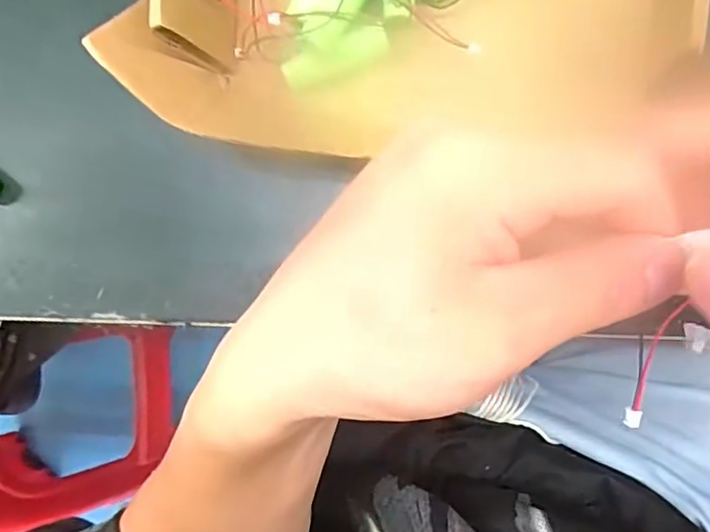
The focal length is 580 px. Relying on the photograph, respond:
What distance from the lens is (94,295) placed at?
0.318 metres

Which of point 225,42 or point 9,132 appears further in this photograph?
point 9,132

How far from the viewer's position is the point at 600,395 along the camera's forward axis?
1.435 ft

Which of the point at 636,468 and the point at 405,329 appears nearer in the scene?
the point at 405,329

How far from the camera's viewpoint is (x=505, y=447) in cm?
36.9

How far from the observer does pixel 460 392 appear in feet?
0.431

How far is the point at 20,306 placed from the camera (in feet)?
1.078

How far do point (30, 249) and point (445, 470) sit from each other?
0.873 ft

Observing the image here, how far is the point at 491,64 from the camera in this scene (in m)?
0.265

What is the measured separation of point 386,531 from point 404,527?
20mm

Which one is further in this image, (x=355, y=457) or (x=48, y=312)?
(x=355, y=457)

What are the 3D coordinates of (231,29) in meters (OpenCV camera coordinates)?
(-0.053, -0.106, 0.285)

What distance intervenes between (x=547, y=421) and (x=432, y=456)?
93 millimetres

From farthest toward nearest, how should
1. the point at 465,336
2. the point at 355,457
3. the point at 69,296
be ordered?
the point at 355,457 → the point at 69,296 → the point at 465,336

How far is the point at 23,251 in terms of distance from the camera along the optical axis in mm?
330

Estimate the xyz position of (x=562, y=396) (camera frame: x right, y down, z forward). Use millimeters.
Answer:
(163, 102, 426)

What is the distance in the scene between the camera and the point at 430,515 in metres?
0.273

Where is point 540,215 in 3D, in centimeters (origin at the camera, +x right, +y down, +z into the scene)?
(4.5, -1.2, 13.5)

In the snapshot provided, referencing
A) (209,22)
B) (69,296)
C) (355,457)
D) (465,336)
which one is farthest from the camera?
(355,457)

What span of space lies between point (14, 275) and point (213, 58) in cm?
15.7

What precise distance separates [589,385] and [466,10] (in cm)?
31.3

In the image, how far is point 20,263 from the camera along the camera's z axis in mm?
329

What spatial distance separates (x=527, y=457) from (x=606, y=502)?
2.25 inches
